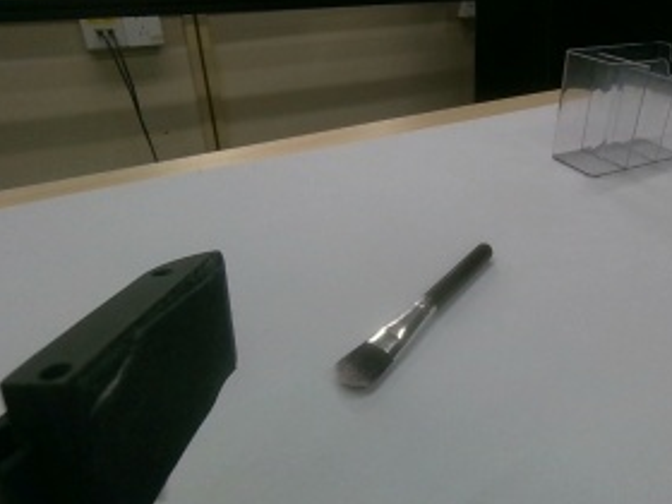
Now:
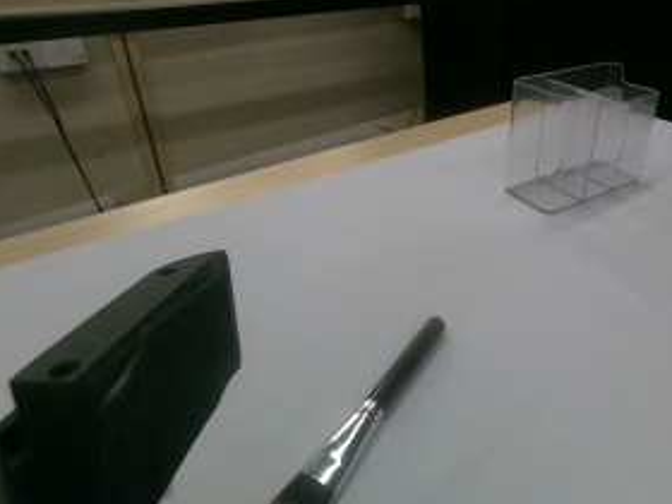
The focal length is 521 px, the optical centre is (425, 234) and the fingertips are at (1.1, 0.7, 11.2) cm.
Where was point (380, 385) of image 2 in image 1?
[434, 288]
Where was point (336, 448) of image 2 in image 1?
[396, 328]
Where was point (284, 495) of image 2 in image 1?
[353, 354]
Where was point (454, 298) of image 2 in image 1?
[500, 235]
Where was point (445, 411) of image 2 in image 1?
[489, 316]
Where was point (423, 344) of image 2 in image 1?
[472, 264]
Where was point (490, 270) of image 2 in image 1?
[535, 217]
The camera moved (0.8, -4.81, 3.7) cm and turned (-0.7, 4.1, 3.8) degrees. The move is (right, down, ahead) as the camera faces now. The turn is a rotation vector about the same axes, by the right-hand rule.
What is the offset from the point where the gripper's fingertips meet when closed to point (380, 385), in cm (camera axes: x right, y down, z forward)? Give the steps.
Match in image 1: (434, 288)
Lens distortion: small
Without the rotation = (434, 288) rotated by (0.7, -4.1, -3.8) degrees = (400, 282)
Parallax in y = 282 - 385 = -103 px
Pixels from centre = 282 - 234 = 48 px
Depth = (focal length * move down - pixels from centre * move ahead) / parallax = (521 * (-4.81) - 48 * 3.7) / (-103) = (-2506.01 - 177.6) / (-103) = -2683.61 / (-103) = 26.1 cm
Right of the camera = (x - centre x) * depth / focal length = (380 - 425) * 26.1 / 521 = -2.3 cm
Down from the camera = (y - centre y) * depth / focal length = (385 - 234) * 26.1 / 521 = 7.6 cm
From the fingertips = (right, down, depth) - fingertips = (-2.3, 7.6, 26.1) - (1.1, 0.7, 11.2) = (-3.4, 6.9, 14.9) cm
Between the fingers? no
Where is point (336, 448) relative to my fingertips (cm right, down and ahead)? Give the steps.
Match in image 1: (396, 328)
Lens distortion: small
Without the rotation = (396, 328) rotated by (0.7, -4.1, -3.8) degrees = (365, 325)
Parallax in y = 325 - 448 = -123 px
Pixels from centre = 325 - 234 = 91 px
Depth = (focal length * move down - pixels from centre * move ahead) / parallax = (521 * (-4.81) - 91 * 3.7) / (-123) = (-2506.01 - 336.7) / (-123) = -2842.71 / (-123) = 23.1 cm
Right of the camera = (x - centre x) * depth / focal length = (336 - 425) * 23.1 / 521 = -3.9 cm
Down from the camera = (y - centre y) * depth / focal length = (448 - 234) * 23.1 / 521 = 9.5 cm
From the fingertips = (right, down, depth) - fingertips = (-3.9, 9.5, 23.1) - (1.1, 0.7, 11.2) = (-5.0, 8.8, 11.9) cm
Between the fingers? no
